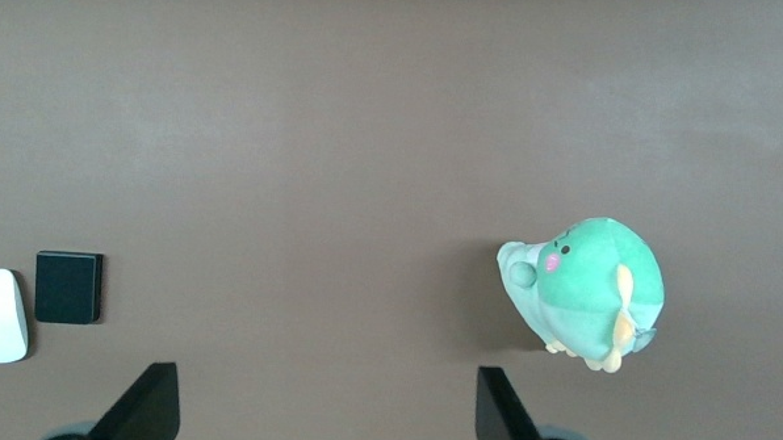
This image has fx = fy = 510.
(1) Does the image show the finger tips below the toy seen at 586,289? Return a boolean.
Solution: True
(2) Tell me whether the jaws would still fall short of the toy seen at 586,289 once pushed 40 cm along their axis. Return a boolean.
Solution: False
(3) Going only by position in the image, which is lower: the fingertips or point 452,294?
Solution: The fingertips
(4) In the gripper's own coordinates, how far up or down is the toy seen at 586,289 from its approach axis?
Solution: 5.0 cm down
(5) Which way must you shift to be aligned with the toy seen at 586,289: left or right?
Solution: Right
